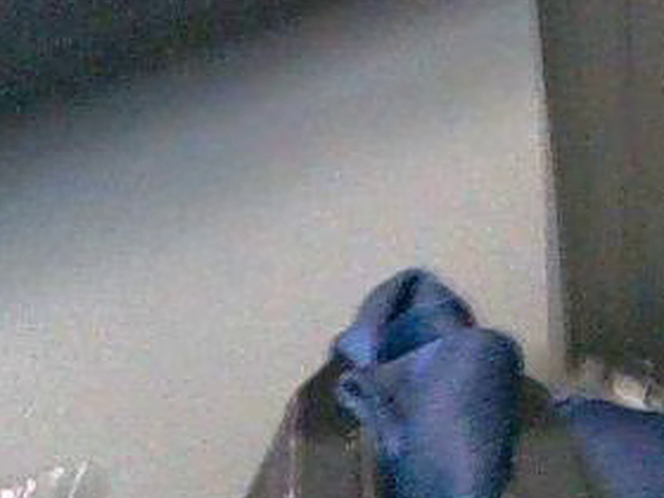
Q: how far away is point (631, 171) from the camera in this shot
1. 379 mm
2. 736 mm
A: 1
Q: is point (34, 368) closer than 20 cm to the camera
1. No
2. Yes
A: 1
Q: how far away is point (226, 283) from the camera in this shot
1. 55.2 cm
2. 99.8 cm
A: 1
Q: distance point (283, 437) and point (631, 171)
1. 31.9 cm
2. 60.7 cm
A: 1
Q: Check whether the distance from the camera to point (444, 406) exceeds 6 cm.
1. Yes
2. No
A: 1
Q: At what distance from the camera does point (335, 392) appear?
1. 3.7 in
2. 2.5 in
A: 1
